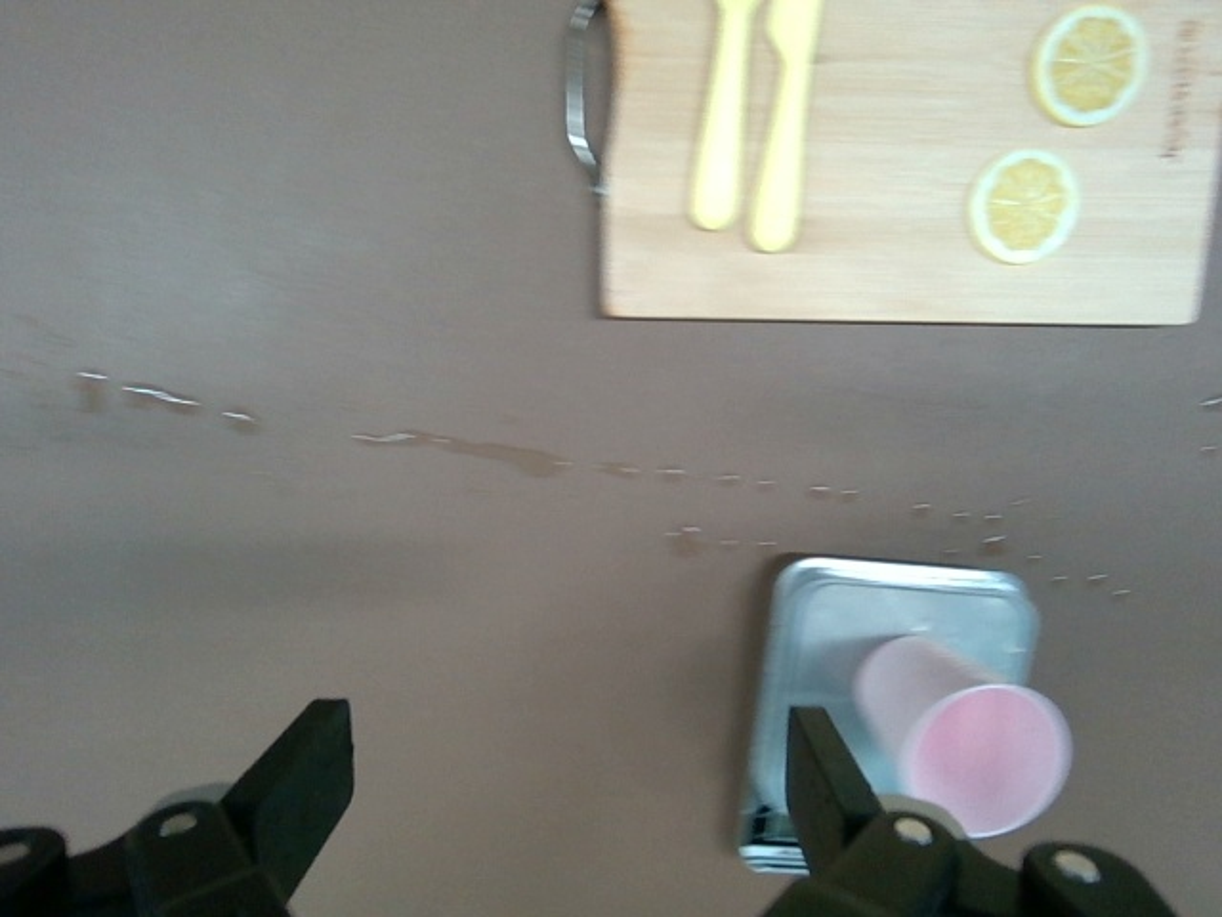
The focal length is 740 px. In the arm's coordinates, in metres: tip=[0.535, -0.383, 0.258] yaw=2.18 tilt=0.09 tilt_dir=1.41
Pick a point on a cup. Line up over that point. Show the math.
Cup: pixel (978, 746)
Spot straight below the gripper: (570, 507)
Gap right in the picture ≈ 0.186 m
Gap up in the picture ≈ -0.097 m
Picture right, in the arm's axes = (cos(yaw), sin(yaw)) = (cos(2.18), sin(2.18)) = (-0.572, 0.820)
Picture up, in the arm's axes = (-sin(yaw), cos(yaw)) = (-0.820, -0.572)
Move = gap right × picture right + gap up × picture up = 0.186 × (-0.572, 0.820) + (-0.097) × (-0.820, -0.572) = (-0.027, 0.208) m
Goal = tip + move = (0.535, -0.383) + (-0.027, 0.208) = (0.508, -0.175) m
Length of the move = √((-0.027)² + 0.208²) = 0.210 m
Lined up before the move (within 0.02 m)? 0.210 ≥ 0.02, so no
